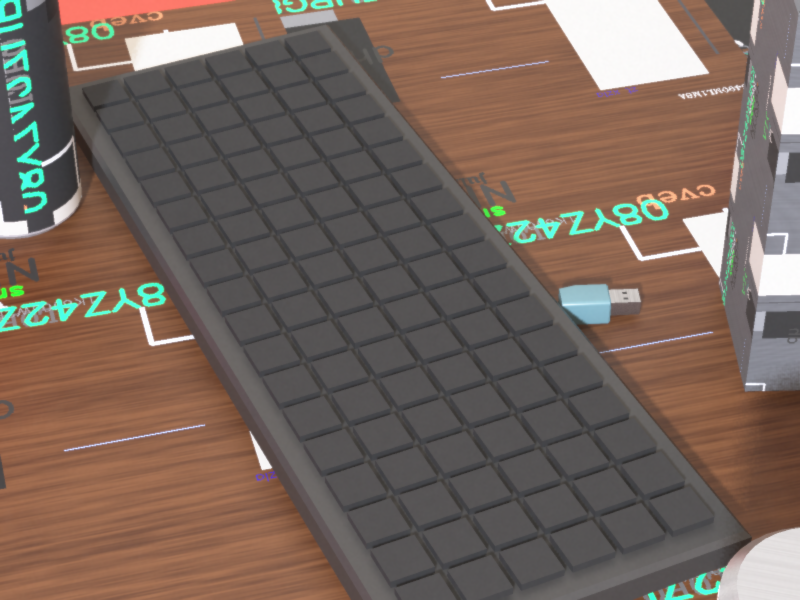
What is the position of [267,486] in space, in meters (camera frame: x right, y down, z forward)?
(-0.047, 0.066, 0.724)

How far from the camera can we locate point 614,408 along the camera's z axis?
2.395ft

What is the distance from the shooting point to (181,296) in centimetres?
78.6

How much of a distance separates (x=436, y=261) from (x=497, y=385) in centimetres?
7.4

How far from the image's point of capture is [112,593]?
68.4 cm

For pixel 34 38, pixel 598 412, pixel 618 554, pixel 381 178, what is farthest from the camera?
pixel 381 178

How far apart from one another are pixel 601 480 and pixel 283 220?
18.7cm

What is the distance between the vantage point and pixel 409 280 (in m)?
0.786

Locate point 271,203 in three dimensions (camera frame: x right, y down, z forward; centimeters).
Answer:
(-5.2, -3.9, 82.7)

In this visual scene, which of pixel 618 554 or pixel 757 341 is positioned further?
pixel 757 341

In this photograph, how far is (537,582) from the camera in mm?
668

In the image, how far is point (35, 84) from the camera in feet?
2.594

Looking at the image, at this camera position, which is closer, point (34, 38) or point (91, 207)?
point (34, 38)

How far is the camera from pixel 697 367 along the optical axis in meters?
0.773

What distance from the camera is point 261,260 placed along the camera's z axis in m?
0.796

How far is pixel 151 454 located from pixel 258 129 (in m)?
0.184

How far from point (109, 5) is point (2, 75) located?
1.806m
